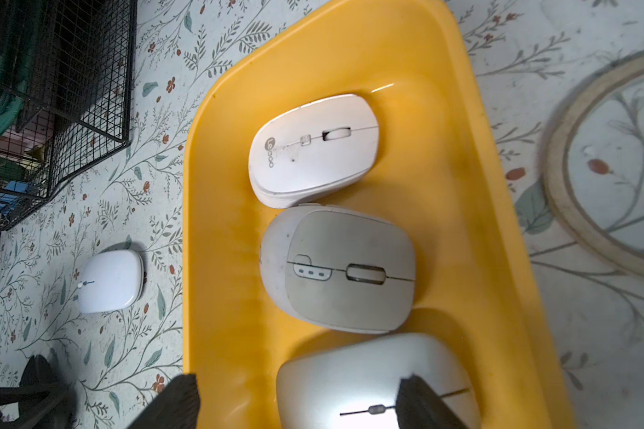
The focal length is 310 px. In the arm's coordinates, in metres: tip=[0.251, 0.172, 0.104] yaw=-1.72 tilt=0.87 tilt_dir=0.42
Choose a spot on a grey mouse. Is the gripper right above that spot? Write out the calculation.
Grey mouse: pixel (336, 386)
Spot straight below the gripper: (378, 355)
Gap right in the picture ≈ -0.023 m
Gap up in the picture ≈ -0.017 m
Picture right, in the arm's axes = (cos(yaw), sin(yaw)) = (cos(-1.72), sin(-1.72)) = (-0.149, -0.989)
Picture up, in the arm's axes = (-sin(yaw), cos(yaw)) = (0.989, -0.149)
Move = gap right × picture right + gap up × picture up = -0.023 × (-0.149, -0.989) + (-0.017) × (0.989, -0.149) = (-0.013, 0.025) m
Target = tip + move = (0.251, 0.172) + (-0.013, 0.025) = (0.238, 0.197) m
Distance to move = √((-0.013)² + 0.025²) = 0.028 m
Lined up (within 0.02 m)? 0.028 ≥ 0.02, so no
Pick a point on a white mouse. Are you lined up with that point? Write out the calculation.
White mouse: pixel (314, 147)
Spot straight below the gripper: (378, 355)
Gap right in the picture ≈ -0.033 m
Gap up in the picture ≈ 0.109 m
Picture right, in the arm's axes = (cos(yaw), sin(yaw)) = (cos(-1.72), sin(-1.72)) = (-0.149, -0.989)
Picture up, in the arm's axes = (-sin(yaw), cos(yaw)) = (0.989, -0.149)
Move = gap right × picture right + gap up × picture up = -0.033 × (-0.149, -0.989) + 0.109 × (0.989, -0.149) = (0.113, 0.016) m
Target = tip + move = (0.251, 0.172) + (0.113, 0.016) = (0.364, 0.188) m
Distance to move = √(0.113² + 0.016²) = 0.114 m
Lined up (within 0.02 m)? 0.114 ≥ 0.02, so no
